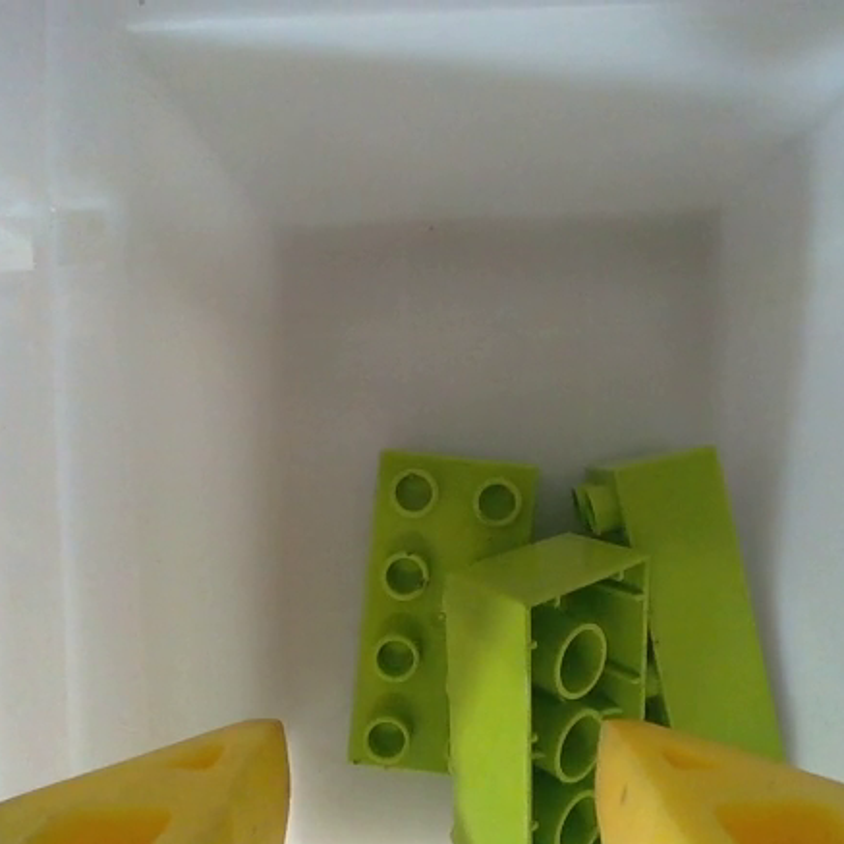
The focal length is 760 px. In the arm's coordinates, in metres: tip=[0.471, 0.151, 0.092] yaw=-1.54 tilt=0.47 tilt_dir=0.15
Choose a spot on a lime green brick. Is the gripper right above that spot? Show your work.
Lime green brick: at (543, 754)
Going straight down, the gripper lands at: (453, 688)
Error right in the image ≈ 0.015 m
Error up in the image ≈ -0.011 m
Image right, in the arm's axes = (cos(yaw), sin(yaw)) = (cos(-1.54), sin(-1.54)) = (0.031, -1.000)
Image up, in the arm's axes = (-sin(yaw), cos(yaw)) = (1.000, 0.031)
Move = error right × image right + error up × image up = 0.015 × (0.031, -1.000) + (-0.011) × (1.000, 0.031) = (-0.011, -0.015) m
New position = tip + move = (0.471, 0.151) + (-0.011, -0.015) = (0.460, 0.136) m
Length of the move = √((-0.011)² + (-0.015)²) = 0.019 m
Lined up (within 0.02 m)? 0.019 < 0.02, so yes
